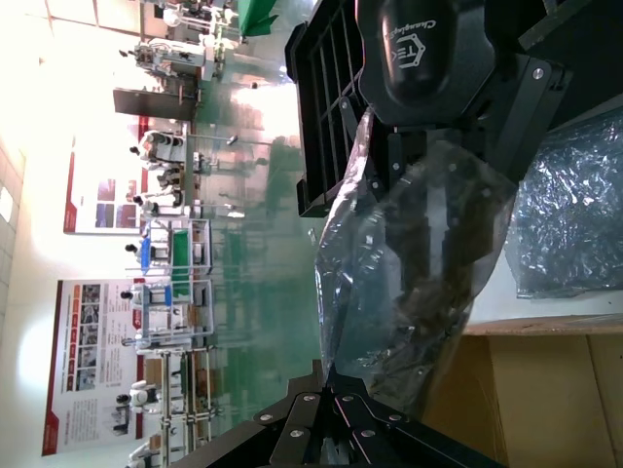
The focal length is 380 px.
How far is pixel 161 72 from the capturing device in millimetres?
6499

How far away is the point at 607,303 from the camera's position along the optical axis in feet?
1.146

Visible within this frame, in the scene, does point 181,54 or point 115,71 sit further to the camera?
point 115,71

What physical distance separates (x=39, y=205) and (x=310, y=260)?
226.46 inches

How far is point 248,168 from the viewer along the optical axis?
15.838ft

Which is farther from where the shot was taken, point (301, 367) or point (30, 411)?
point (30, 411)

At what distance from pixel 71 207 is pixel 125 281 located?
5.268ft

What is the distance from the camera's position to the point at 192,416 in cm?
567.3

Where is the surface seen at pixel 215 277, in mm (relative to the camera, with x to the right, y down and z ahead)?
(-1569, 758, 6429)

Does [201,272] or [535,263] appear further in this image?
[201,272]

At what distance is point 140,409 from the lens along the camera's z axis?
5.909 metres

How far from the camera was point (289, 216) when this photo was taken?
11.614 feet

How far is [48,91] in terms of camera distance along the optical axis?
684.9cm

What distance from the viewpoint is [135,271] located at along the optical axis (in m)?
6.699

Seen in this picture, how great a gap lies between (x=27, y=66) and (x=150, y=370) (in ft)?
17.688

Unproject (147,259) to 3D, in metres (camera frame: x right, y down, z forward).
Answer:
(-2.551, 0.436, 6.017)

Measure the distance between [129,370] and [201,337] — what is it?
1.334m

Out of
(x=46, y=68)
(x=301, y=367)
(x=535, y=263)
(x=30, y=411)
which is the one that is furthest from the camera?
(x=46, y=68)

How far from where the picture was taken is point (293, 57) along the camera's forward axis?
66.8cm

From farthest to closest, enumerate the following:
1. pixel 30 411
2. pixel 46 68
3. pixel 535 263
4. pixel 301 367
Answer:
pixel 46 68
pixel 30 411
pixel 301 367
pixel 535 263

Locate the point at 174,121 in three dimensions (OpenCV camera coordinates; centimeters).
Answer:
(-265.6, -219.1, 753.3)

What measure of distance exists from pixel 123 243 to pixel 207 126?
2.630 metres

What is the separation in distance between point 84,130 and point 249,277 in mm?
4756
